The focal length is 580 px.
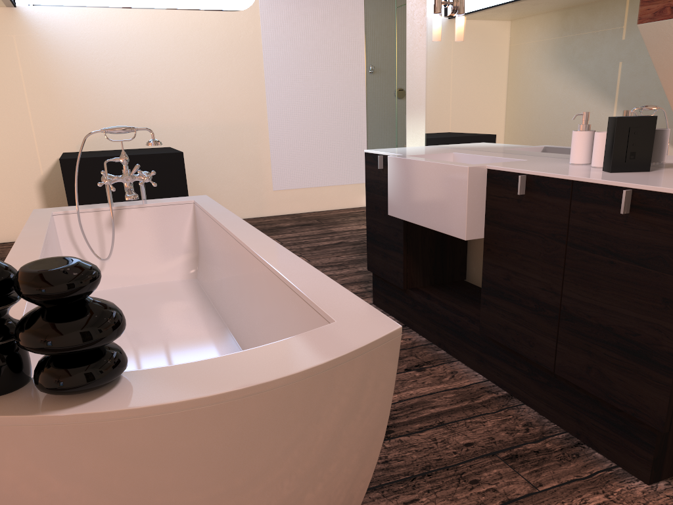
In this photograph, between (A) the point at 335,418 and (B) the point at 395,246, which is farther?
(B) the point at 395,246

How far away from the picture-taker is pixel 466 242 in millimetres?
2891

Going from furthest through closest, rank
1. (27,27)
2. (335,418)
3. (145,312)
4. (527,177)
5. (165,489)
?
1. (27,27)
2. (145,312)
3. (527,177)
4. (335,418)
5. (165,489)

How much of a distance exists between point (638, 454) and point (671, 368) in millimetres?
337

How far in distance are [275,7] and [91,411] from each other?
214 inches

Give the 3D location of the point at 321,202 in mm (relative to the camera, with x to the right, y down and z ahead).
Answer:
(-165, -778, 6211)

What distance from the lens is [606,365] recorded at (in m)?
1.71

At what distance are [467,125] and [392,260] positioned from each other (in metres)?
0.73

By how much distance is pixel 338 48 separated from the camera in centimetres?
586

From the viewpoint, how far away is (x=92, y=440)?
0.87 m

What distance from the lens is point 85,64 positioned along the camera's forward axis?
5.05 meters

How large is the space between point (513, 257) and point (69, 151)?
4.46 meters

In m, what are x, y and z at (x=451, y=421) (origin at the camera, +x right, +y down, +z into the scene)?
(0.40, 0.51, 2.04)

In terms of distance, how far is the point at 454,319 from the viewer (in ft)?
8.17

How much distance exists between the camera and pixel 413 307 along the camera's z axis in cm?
282

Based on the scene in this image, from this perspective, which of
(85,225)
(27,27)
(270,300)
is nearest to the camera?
(270,300)

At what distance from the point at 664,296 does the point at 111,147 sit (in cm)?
493

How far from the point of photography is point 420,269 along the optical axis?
2.84m

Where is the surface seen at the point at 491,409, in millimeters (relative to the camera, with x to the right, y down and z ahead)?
(564, 485, 2115)

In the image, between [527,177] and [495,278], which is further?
[495,278]

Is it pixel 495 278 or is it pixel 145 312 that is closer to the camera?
pixel 495 278

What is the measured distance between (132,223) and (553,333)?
1.91 meters

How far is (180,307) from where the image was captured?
241 cm
